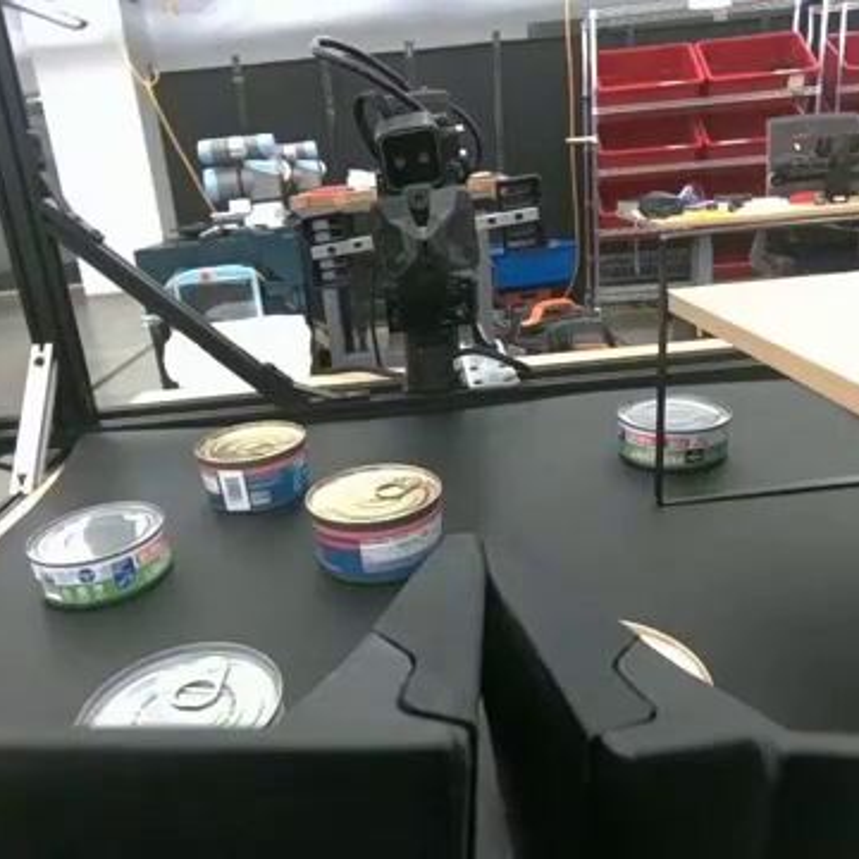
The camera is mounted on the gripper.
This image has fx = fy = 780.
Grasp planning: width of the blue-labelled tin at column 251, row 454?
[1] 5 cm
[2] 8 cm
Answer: [2] 8 cm
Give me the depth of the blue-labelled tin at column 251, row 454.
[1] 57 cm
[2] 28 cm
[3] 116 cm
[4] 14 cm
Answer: [1] 57 cm
